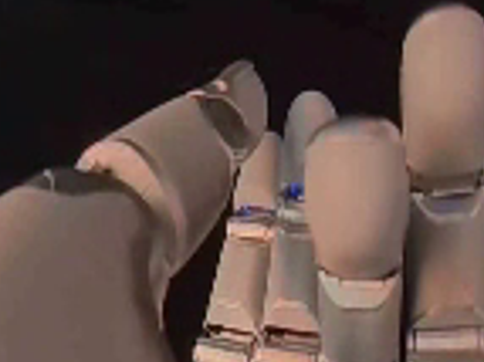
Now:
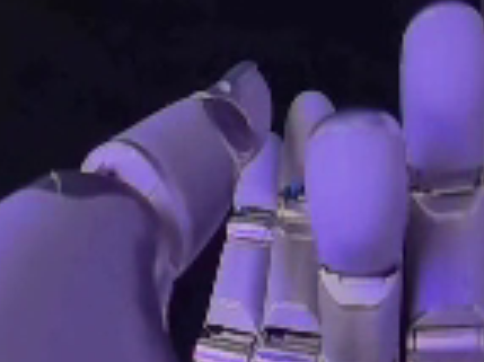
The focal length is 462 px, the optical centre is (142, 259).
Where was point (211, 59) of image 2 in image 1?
[214, 48]
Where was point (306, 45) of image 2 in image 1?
[312, 26]
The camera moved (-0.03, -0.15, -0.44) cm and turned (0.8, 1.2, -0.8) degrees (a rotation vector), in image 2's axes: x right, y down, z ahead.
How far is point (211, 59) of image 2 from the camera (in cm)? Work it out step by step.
Same point in image 1: (214, 48)
Lens distortion: too large to triangulate
Estimated depth ≈ 60.9 cm
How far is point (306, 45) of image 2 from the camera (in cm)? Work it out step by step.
Same point in image 1: (312, 26)
Lens distortion: too large to triangulate
Estimated depth ≈ 57.9 cm
